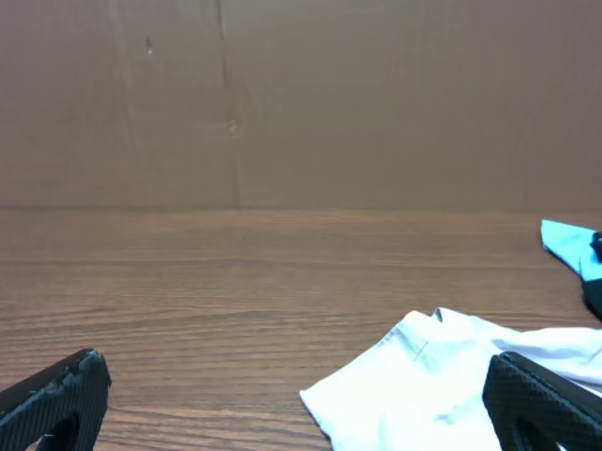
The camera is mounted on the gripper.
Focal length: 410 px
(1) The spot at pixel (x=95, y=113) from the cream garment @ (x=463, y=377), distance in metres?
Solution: Roughly 0.576 m.
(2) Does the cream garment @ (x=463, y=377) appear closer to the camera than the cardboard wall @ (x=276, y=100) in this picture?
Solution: Yep
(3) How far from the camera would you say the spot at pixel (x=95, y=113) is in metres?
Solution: I'd say 0.585 m.
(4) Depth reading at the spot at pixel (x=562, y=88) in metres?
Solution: The spot at pixel (x=562, y=88) sits about 0.547 m away.
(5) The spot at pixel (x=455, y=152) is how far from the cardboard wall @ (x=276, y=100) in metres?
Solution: I get 0.269 m.
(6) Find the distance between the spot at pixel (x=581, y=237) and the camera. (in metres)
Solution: Looks like 0.516 m.
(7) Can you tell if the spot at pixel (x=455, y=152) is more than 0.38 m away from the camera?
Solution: Yep
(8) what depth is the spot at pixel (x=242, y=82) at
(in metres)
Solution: I'd estimate 0.558 m.
